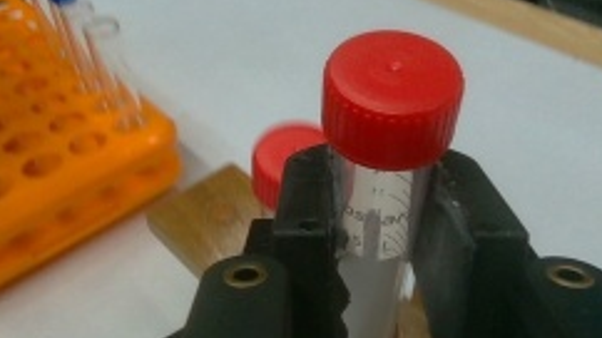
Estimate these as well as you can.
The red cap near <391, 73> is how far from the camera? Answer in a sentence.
The depth of the red cap near <391, 73> is 6.8 cm.
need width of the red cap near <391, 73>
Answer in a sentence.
The width of the red cap near <391, 73> is 1.7 cm.
